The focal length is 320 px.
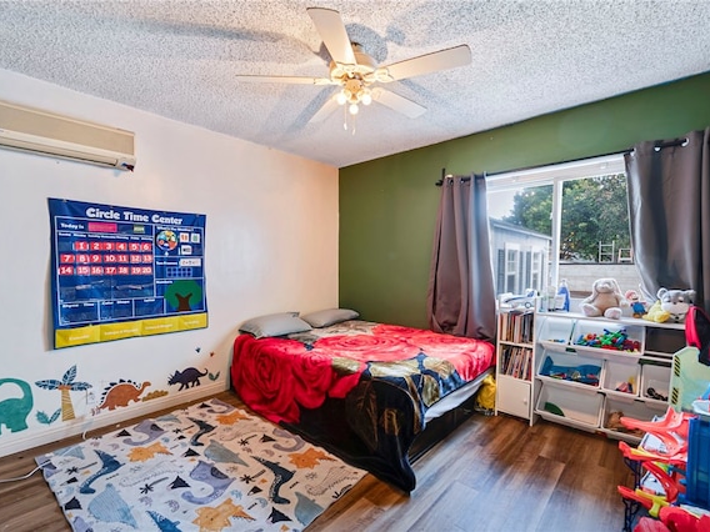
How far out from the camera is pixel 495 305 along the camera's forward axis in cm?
293

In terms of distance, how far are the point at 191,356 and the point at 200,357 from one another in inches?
3.2

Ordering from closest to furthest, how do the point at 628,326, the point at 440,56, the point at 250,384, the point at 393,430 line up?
the point at 440,56, the point at 393,430, the point at 628,326, the point at 250,384

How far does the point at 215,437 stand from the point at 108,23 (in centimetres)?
257

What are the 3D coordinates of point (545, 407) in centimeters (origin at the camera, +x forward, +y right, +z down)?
(261, 153, 114)

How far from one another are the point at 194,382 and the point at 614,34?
388 centimetres

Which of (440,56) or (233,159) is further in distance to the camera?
(233,159)

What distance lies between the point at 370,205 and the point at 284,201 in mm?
1019

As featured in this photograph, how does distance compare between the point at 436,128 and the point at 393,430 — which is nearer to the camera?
the point at 393,430

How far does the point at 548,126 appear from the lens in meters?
2.73

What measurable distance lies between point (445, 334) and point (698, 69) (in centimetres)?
257

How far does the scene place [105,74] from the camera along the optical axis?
2126 mm

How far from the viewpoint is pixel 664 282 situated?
222cm

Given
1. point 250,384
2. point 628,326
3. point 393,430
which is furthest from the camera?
point 250,384

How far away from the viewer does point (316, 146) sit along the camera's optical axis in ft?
11.3

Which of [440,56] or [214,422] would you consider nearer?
[440,56]

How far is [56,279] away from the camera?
2.24 meters

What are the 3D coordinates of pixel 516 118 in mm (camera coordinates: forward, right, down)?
(2792, 1387, -1269)

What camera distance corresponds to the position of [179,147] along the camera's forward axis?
284 cm

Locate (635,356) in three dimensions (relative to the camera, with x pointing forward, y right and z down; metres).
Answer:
(2.20, 1.90, 0.61)

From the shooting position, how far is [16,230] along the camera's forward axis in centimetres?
212

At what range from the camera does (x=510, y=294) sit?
3.18 meters

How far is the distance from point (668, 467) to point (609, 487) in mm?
364
